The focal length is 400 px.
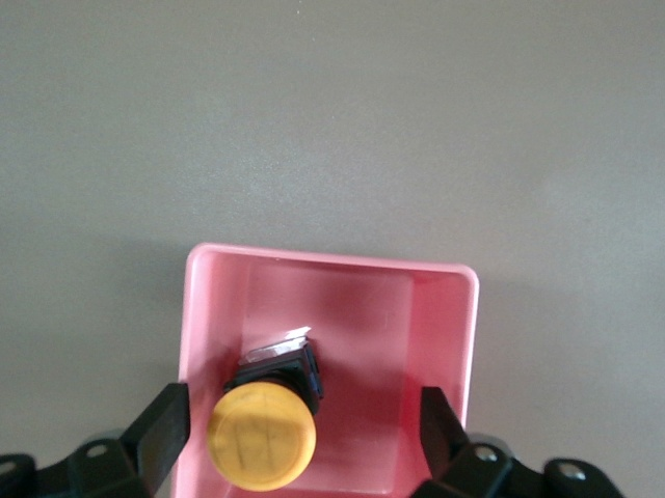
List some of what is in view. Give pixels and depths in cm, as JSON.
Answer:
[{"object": "pink box", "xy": [443, 341], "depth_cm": 18.6}, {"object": "yellow button", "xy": [261, 433], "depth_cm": 14.1}]

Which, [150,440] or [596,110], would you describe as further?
[596,110]

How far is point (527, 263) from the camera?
221 mm

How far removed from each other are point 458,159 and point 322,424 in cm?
16.4

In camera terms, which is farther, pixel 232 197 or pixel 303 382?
pixel 232 197

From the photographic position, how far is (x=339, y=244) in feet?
0.72

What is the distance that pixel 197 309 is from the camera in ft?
0.52

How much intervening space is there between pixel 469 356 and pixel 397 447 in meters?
0.09

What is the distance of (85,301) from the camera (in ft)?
0.71

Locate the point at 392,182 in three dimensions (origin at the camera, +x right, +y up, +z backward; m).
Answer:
(0.031, 0.037, -0.218)

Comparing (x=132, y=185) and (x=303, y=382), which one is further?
(x=132, y=185)

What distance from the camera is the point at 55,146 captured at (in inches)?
8.40

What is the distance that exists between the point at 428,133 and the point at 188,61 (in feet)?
0.44

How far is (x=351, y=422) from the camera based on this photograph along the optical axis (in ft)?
0.73

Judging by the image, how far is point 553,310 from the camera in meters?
0.22

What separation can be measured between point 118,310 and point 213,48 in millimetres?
151

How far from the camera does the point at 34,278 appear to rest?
217 mm

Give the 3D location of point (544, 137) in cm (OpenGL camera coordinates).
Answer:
(11.5, 6.2, -21.8)
